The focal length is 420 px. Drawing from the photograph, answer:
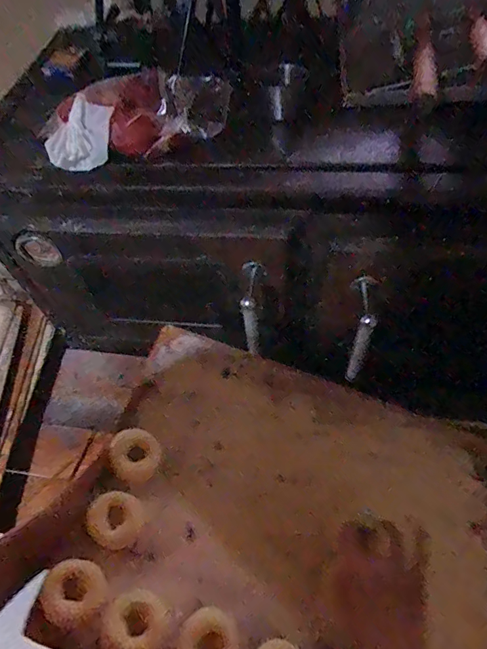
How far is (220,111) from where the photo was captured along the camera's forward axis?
2.100 feet

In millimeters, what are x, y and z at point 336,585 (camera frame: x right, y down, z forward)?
(117, 331, 530)

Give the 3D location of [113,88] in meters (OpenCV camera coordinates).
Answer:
(-0.186, -0.338, 0.601)

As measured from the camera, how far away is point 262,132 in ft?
2.285

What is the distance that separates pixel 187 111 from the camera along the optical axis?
1.985ft

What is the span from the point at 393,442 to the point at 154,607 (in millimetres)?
405

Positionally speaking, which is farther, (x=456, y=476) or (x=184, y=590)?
(x=456, y=476)

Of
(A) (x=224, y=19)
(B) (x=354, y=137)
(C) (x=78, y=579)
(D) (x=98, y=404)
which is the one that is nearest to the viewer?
(C) (x=78, y=579)

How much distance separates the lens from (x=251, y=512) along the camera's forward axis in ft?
1.858

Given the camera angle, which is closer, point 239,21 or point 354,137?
point 239,21

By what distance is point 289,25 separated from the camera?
2.038 ft

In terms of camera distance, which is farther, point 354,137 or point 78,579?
point 354,137

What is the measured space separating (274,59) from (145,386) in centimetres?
53.8

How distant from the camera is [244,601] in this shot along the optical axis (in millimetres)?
511

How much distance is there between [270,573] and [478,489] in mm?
358

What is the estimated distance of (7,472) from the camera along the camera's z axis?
3.025 feet

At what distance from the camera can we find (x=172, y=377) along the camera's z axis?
0.639 metres

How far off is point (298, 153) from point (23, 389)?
812 mm

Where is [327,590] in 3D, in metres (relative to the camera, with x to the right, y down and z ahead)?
(0.105, 0.335, 0.527)

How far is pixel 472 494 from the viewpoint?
64.5cm

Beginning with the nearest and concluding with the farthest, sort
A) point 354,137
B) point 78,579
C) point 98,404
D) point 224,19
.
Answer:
point 78,579 → point 224,19 → point 354,137 → point 98,404

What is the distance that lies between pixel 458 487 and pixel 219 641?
1.339ft

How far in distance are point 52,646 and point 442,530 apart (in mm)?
515
